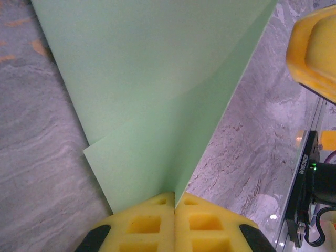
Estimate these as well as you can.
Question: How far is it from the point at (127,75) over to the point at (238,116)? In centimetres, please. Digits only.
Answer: 10.6

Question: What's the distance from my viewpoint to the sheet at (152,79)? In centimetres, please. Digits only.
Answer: 8.2

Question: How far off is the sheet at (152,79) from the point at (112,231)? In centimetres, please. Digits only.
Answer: 5.5

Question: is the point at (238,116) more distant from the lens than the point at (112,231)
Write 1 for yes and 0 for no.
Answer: 1

